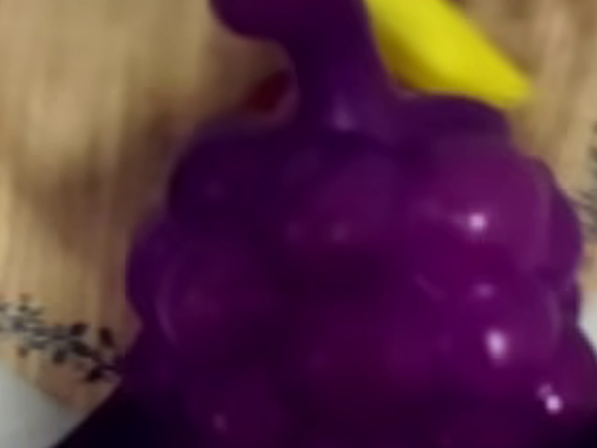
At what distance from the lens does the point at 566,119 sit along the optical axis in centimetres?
28.2

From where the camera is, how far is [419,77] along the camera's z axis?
25.2cm

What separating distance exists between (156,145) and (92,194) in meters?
0.028

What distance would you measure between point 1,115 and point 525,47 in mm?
184

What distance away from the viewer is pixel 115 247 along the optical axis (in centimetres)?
28.0

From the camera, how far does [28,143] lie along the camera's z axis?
272 mm

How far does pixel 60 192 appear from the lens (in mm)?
275

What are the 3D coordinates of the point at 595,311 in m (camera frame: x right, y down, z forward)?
(0.114, 0.034, 0.302)

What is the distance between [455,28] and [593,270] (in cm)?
10.4

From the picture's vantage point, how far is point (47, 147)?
273mm

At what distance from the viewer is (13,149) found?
271mm

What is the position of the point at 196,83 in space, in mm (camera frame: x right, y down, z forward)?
(-35, -47, 275)

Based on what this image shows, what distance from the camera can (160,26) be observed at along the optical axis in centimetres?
27.2

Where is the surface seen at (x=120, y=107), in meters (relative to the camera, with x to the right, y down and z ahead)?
(-0.061, -0.039, 0.275)

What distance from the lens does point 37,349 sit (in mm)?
277
